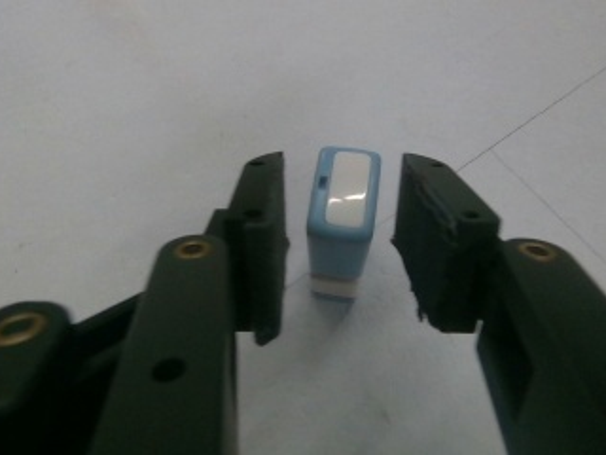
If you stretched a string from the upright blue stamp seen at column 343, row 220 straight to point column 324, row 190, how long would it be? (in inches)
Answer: 0.3 inches
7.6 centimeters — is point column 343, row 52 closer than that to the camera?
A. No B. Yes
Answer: A
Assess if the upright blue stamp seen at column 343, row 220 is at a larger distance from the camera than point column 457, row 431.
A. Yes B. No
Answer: B
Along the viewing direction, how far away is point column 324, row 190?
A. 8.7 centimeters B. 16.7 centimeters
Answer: A
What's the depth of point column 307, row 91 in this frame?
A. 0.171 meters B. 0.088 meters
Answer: A
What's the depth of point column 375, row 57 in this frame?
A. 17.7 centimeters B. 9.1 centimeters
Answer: A
